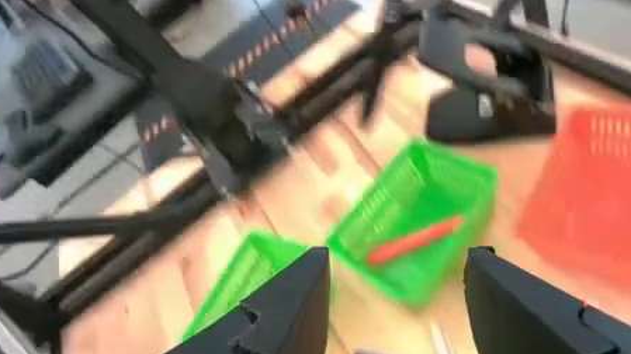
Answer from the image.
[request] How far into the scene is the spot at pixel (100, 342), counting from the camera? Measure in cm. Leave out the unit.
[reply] 62.2
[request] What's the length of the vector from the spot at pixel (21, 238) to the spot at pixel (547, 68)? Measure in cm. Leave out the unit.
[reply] 65.7
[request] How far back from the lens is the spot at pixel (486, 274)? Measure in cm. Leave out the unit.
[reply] 8.8
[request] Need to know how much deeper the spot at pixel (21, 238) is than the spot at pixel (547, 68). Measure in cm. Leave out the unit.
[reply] 8.0
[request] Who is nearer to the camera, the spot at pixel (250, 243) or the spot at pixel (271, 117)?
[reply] spot at pixel (250, 243)
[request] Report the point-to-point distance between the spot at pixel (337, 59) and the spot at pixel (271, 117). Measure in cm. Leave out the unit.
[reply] 15.4
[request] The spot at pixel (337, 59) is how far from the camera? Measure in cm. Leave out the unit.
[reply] 74.7
